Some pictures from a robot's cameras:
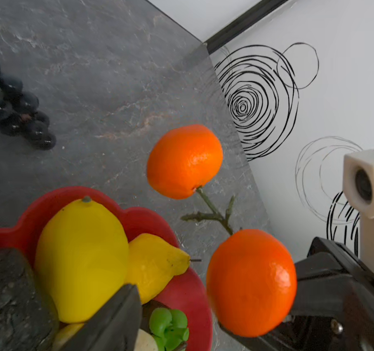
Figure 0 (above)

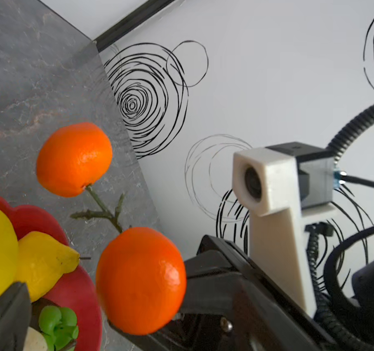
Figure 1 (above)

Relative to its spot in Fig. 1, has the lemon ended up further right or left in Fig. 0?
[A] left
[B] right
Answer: [B] right
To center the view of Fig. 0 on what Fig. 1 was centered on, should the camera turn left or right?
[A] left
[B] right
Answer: [B] right
